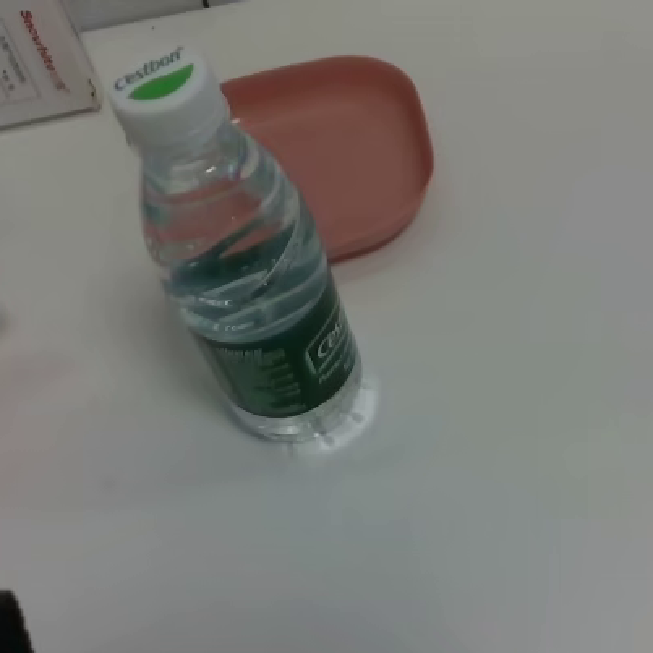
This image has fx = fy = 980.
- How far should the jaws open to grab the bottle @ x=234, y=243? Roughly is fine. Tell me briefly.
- 2 inches wide.
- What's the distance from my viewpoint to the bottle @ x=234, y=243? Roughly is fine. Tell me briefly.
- About 12 inches from the camera.
